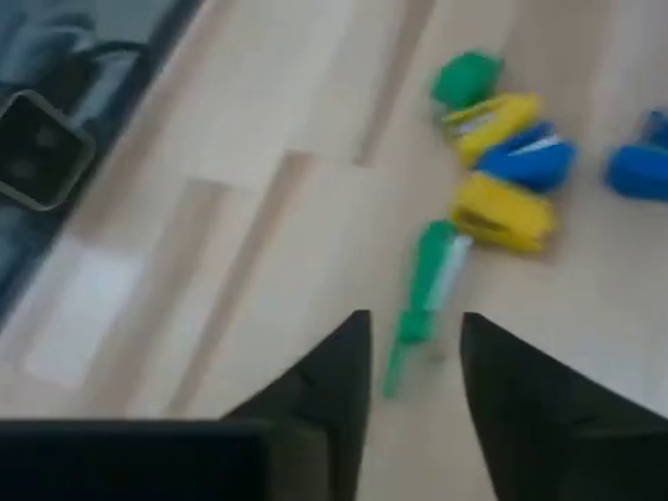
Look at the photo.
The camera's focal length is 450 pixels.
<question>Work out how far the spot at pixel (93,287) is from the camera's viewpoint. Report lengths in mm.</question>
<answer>Roughly 223 mm from the viewpoint.</answer>
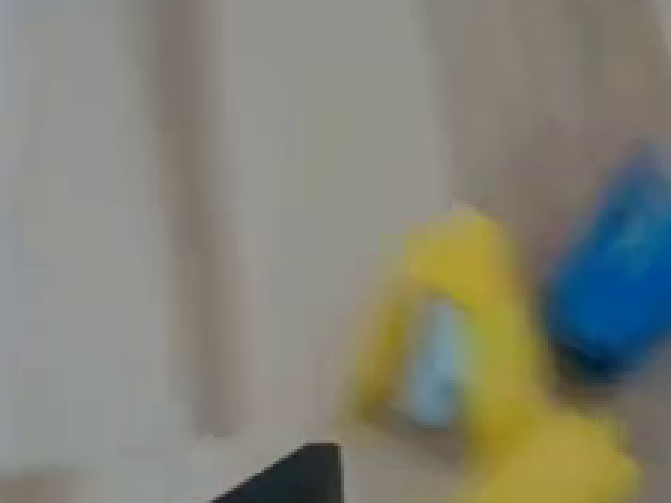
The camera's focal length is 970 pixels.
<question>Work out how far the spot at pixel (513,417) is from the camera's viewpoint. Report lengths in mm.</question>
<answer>Roughly 145 mm from the viewpoint.</answer>
